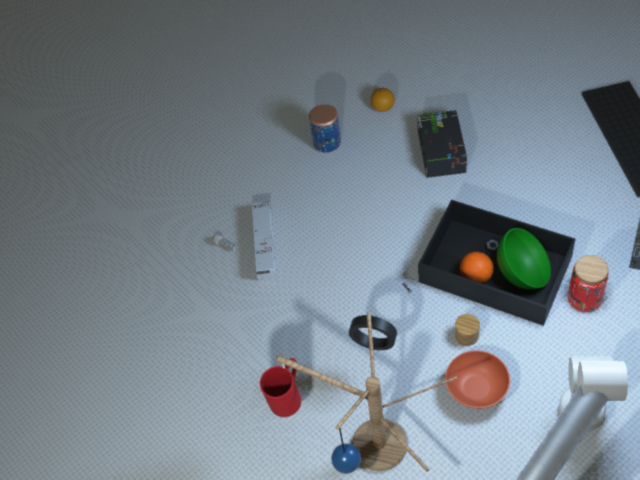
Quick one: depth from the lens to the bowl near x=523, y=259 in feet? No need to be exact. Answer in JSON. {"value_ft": 7}
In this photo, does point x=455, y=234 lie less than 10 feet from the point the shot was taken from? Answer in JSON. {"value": true}
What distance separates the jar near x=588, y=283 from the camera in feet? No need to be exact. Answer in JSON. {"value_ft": 7}
